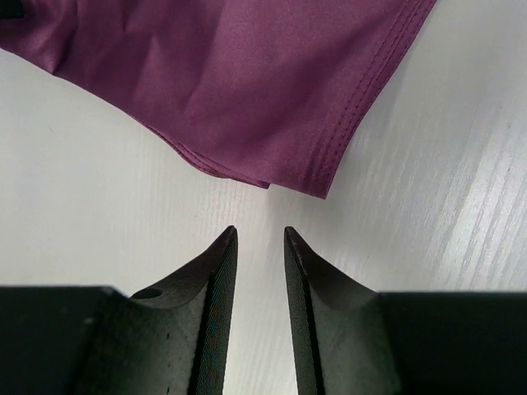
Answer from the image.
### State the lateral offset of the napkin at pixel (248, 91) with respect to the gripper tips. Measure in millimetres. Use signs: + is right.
-7

